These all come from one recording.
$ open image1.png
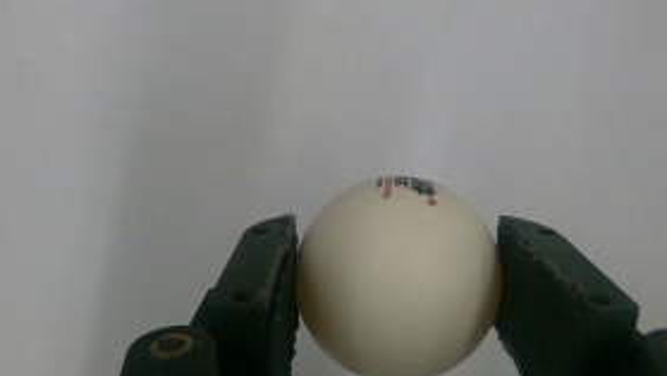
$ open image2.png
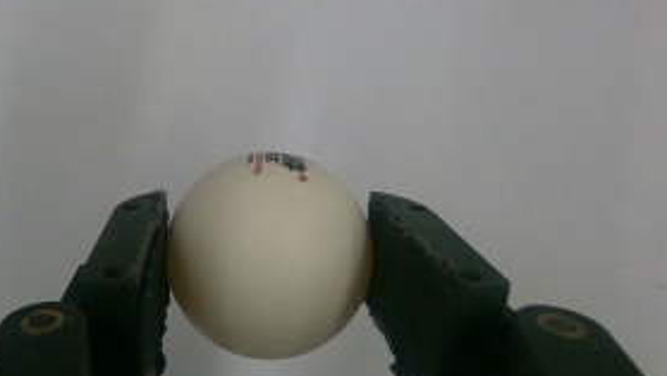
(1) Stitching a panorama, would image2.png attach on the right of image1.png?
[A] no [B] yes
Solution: [B]
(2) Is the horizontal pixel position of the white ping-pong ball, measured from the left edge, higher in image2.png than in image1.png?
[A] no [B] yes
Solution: [A]
